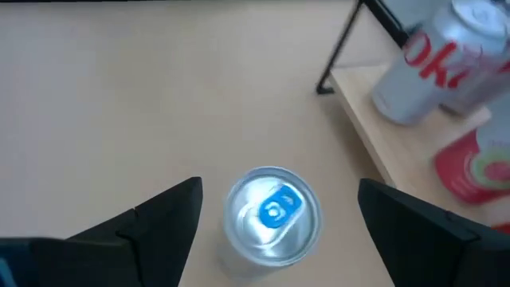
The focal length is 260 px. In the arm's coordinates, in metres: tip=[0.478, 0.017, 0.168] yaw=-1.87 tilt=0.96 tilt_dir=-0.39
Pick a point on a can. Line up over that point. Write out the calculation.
Can: at (271, 214)
Going straight down, the gripper lands at: (269, 214)
Offset right in the image ~ 0.001 m
Offset up in the image ~ 0.000 m
Image right, in the arm's axes = (cos(yaw), sin(yaw)) = (cos(-1.87), sin(-1.87)) = (-0.295, -0.956)
Image up, in the arm's axes = (-sin(yaw), cos(yaw)) = (0.956, -0.295)
Move = offset right * image right + offset up * image up = 0.001 * (-0.295, -0.956) + 0.000 * (0.956, -0.295) = (0.000, -0.001) m
Goal = tip + move = (0.478, 0.017) + (0.000, -0.001) = (0.478, 0.016) m
Distance to move = sqrt(0.000**2 + (-0.001)**2) = 0.001 m
Lined up before the move (within 0.02 m)? 0.001 < 0.02, so yes
